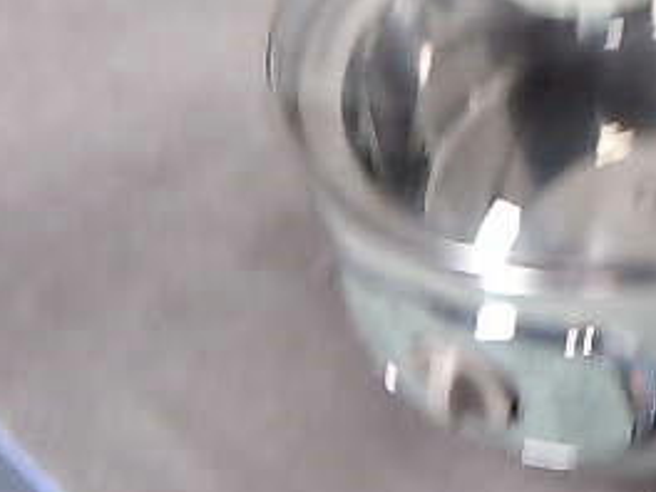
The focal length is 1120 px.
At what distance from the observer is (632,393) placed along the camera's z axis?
330 millimetres

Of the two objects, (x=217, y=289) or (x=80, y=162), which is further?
(x=80, y=162)

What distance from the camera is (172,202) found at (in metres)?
0.596

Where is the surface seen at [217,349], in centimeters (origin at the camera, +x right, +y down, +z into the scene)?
(-5.0, 4.7, 52.3)

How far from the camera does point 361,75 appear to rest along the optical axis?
0.429 metres

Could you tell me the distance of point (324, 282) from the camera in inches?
20.79

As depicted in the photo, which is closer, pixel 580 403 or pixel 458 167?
pixel 580 403

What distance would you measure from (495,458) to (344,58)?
0.165 metres

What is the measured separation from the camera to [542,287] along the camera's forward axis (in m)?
0.316

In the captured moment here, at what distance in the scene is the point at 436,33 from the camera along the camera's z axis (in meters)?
0.452

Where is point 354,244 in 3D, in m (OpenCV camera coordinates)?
(0.008, 0.000, 0.363)

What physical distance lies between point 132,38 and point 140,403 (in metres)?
0.266

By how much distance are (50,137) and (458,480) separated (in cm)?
33.5

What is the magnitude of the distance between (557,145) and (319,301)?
0.130 metres

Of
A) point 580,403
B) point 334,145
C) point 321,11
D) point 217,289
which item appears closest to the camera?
point 580,403

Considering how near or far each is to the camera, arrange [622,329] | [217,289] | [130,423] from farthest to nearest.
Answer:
[217,289] > [130,423] > [622,329]

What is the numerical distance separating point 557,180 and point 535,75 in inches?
1.86

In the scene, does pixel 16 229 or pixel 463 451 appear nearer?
pixel 463 451

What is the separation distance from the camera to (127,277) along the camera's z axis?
57.2cm

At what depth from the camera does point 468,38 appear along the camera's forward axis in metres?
0.458

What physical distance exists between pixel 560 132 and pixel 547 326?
0.589 feet

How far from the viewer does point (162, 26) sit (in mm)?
699

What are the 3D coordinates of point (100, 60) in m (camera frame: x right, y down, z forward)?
(-0.128, -0.105, 0.695)
